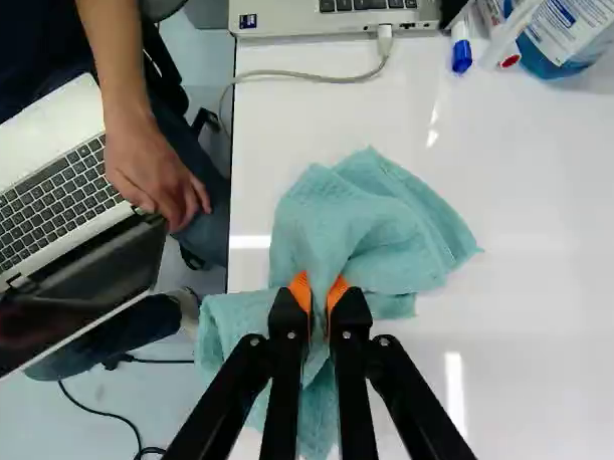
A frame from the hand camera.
Tell me the distance from the viewpoint to point (414, 399). Report lengths in centimeters.
Roughly 9.2 centimetres.

How far is point (251, 132) from the counter near (538, 290)? Report lengths in centimeters.
Roughly 30.3 centimetres.

Give me the direct distance from the bottle near (578, 28) to the blue marker near (461, 54). Report lengths in centimeters.
Roughly 9.0 centimetres.

how far the green towel near (357, 225) from point (480, 192)
Report lengths in centimeters.
Roughly 14.6 centimetres.

How far does point (63, 85) sit from point (414, 399)? Report lengths in centimeters.
Roughly 57.2 centimetres.

